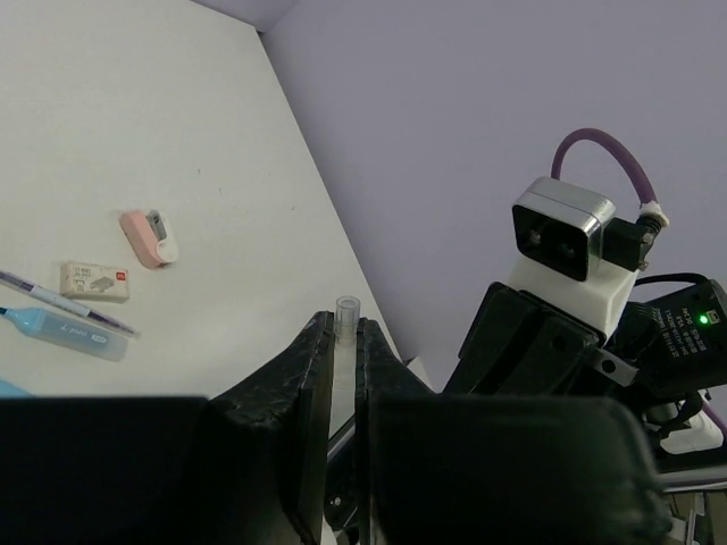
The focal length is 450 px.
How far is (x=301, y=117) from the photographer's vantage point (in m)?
0.871

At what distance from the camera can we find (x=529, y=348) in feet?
0.702

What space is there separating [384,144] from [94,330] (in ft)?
1.888

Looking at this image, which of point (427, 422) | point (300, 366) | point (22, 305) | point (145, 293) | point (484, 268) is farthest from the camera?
point (484, 268)

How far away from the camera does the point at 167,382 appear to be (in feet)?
1.461

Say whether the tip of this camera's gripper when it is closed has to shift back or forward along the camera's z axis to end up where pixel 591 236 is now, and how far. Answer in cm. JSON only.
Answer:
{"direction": "forward", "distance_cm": 4.7}

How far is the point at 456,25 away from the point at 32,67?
23.08 inches

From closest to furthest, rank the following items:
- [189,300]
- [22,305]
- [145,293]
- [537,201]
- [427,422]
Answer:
[427,422], [537,201], [22,305], [145,293], [189,300]

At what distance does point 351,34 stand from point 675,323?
741 mm

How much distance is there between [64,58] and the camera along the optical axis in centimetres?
47.8

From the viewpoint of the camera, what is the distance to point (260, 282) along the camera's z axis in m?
0.604

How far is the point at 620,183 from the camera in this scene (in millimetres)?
655

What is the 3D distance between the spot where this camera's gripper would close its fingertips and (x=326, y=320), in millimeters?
13

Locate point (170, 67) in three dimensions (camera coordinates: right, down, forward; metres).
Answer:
(-0.265, -0.288, 0.608)

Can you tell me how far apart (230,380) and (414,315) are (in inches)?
17.01

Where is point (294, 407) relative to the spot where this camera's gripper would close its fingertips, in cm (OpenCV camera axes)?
(-0.5, 0.5, -7.6)

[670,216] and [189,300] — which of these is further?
[670,216]

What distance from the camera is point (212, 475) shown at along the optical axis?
0.037m

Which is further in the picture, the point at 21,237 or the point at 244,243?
the point at 244,243

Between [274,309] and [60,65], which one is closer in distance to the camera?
[60,65]

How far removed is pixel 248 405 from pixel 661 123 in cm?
74.3

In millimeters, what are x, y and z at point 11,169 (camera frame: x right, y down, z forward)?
(-315, -96, 395)

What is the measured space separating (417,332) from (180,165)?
0.515 m

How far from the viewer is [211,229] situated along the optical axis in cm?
56.5

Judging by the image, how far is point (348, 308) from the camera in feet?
0.470

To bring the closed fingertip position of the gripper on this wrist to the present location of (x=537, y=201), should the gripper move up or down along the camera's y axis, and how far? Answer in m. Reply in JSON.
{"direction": "up", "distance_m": 0.052}

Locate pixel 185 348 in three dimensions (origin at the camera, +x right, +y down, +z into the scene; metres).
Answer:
(-0.190, 0.076, 0.475)
